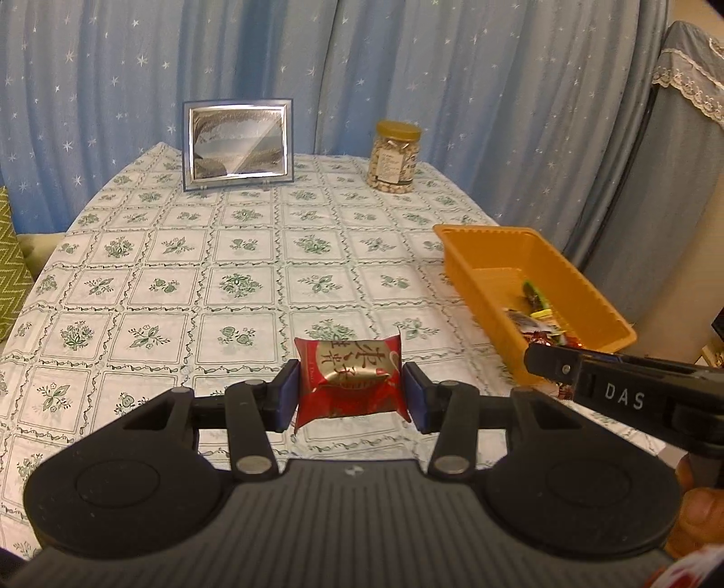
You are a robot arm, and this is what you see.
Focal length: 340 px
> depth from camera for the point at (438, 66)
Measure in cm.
75.5 cm.
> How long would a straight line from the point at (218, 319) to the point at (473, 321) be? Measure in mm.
312 mm.
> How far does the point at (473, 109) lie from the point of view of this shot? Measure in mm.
925 mm.
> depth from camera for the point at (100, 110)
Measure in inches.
24.8 in.
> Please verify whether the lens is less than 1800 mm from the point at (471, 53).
Yes.
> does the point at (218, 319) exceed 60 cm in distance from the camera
No.
